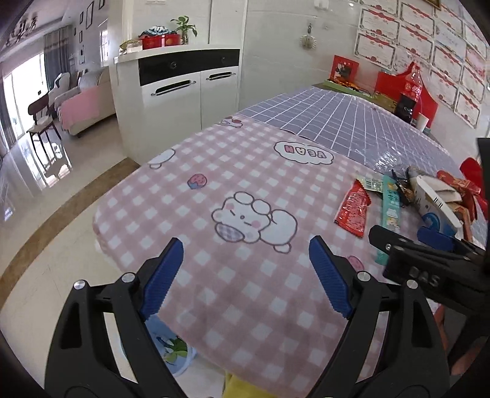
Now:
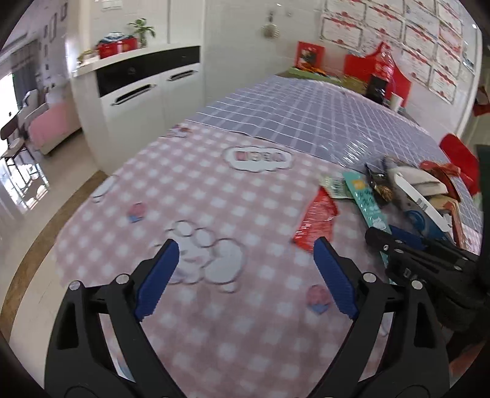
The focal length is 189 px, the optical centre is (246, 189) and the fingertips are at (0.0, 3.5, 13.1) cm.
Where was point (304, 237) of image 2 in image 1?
[344, 219]
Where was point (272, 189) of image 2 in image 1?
[316, 178]
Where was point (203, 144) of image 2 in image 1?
[255, 135]
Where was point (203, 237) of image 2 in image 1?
[260, 206]
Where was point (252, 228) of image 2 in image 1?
[302, 205]
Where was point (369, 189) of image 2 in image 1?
[395, 188]
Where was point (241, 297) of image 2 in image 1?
[293, 258]
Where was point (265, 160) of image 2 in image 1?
[309, 155]
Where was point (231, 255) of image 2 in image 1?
[285, 223]
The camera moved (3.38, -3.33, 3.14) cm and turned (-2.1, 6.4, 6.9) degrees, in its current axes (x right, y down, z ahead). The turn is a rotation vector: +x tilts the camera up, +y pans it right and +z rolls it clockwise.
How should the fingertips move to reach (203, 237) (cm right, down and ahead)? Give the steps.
In image 1: (260, 206)
Lens distortion: small
Corrected for the turn = (260, 206) rotated by (2.1, -6.4, -6.9) degrees = (240, 198)
Parallax in y = 198 − 237 = -39 px
Pixels from centre = 198 − 189 = 9 px
Depth = (focal length × move down − pixels from centre × move ahead) ÷ parallax = (189 × (-3.33) − 9 × 3.14) ÷ (-39) = (-629.37 − 28.26) ÷ (-39) = -657.63 ÷ (-39) = 16.9 cm
Right of the camera ≈ -3.9 cm
Down from the camera ≈ 4.5 cm
Offset = (right, down, depth) − fingertips = (-3.9, 4.5, 16.9) − (0.0, 3.5, 13.1) = (-3.9, 1.0, 3.8) cm
Between the fingers? no
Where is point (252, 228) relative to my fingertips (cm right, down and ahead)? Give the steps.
In image 1: (302, 205)
Lens distortion: small
Corrected for the turn = (302, 205) rotated by (2.1, -6.4, -6.9) degrees = (281, 192)
Parallax in y = 192 − 228 = -36 px
Pixels from centre = 192 − 189 = 3 px
Depth = (focal length × move down − pixels from centre × move ahead) ÷ parallax = (189 × (-3.33) − 3 × 3.14) ÷ (-36) = (-629.37 − 9.42) ÷ (-36) = -638.79 ÷ (-36) = 17.7 cm
Right of the camera = (x − centre x) × depth ÷ focal length = (252 − 246) × 17.7 ÷ 189 = 0.6 cm
Down from the camera = (y − centre y) × depth ÷ focal length = (228 − 189) × 17.7 ÷ 189 = 3.7 cm
Offset = (right, down, depth) − fingertips = (0.6, 3.7, 17.7) − (0.0, 3.5, 13.1) = (0.6, 0.2, 4.6) cm
Between the fingers? no
